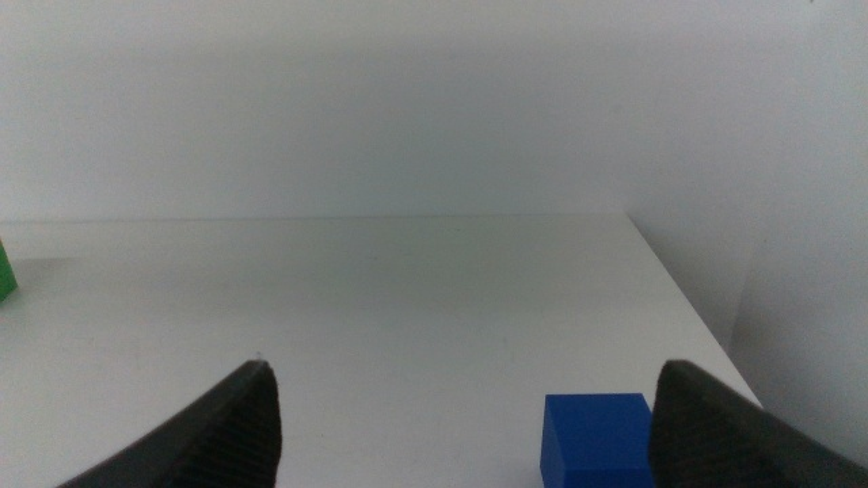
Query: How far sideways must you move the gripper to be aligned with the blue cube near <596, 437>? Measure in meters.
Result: Roughly 0.068m right for the blue cube near <596, 437>.
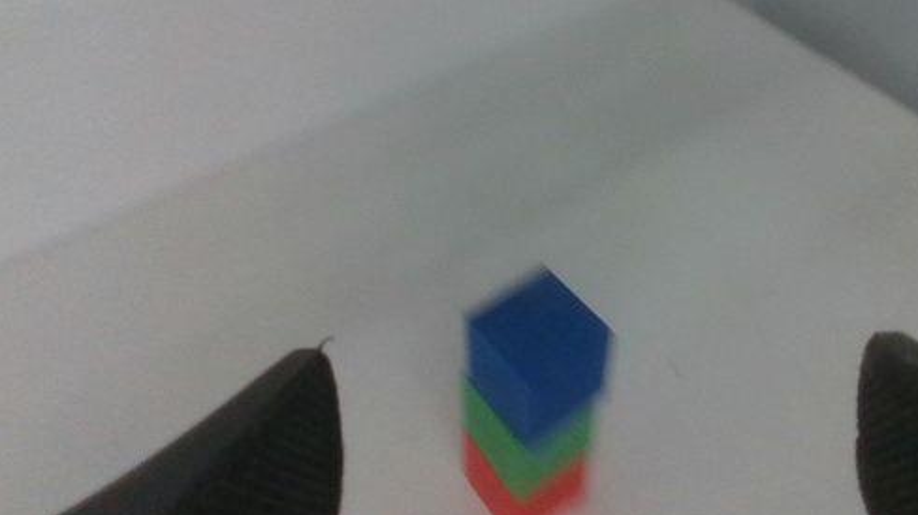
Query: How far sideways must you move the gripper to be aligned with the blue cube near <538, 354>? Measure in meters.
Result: Roughly 0.019m left for the blue cube near <538, 354>.
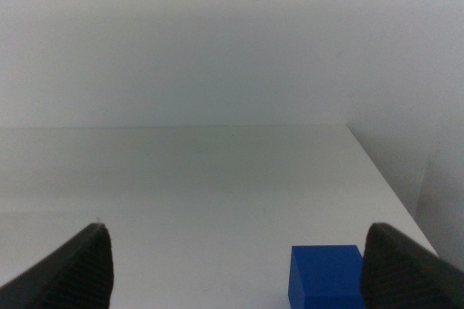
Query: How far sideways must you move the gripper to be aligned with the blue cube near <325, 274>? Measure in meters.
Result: Roughly 0.069m right for the blue cube near <325, 274>.
